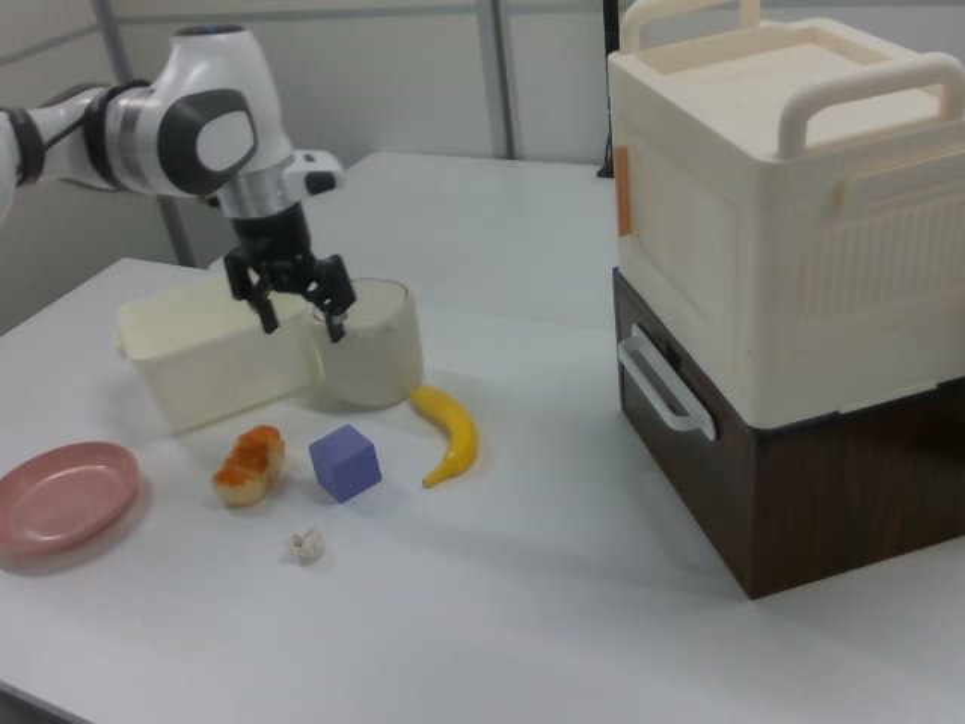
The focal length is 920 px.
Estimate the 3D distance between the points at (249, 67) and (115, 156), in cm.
14.9
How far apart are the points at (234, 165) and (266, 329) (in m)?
0.27
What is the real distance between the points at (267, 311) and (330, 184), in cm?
19.1
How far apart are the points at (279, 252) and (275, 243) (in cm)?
1.1
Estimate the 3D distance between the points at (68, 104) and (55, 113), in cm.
1.8
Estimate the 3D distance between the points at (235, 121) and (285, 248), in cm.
16.0
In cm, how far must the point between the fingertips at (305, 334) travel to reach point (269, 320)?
4.7
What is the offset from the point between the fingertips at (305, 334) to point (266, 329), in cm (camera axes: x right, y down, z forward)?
-4.7, -0.5, 0.6
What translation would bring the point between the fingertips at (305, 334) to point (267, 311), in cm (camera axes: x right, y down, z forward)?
-4.4, -2.6, 0.2
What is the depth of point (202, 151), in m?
0.81
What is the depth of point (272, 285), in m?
1.01
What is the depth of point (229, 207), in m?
0.92
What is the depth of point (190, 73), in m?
0.82
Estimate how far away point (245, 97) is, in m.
0.86
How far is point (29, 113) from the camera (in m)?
0.80
